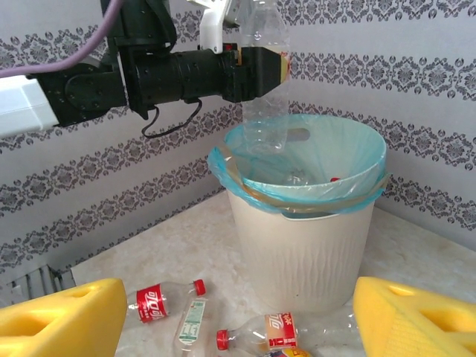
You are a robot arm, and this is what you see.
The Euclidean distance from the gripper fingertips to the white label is 45 cm.
